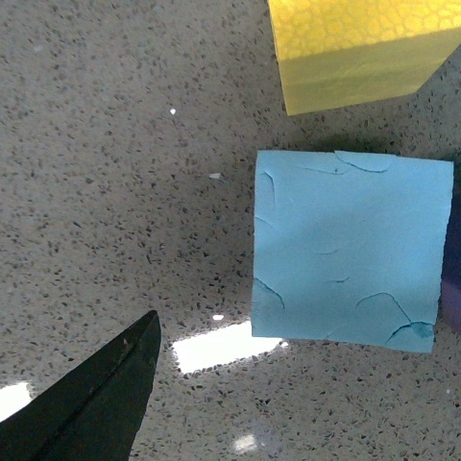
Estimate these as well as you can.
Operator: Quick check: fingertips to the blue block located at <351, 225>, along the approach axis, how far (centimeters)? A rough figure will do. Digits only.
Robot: 3
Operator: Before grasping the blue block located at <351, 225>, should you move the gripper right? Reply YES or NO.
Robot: YES
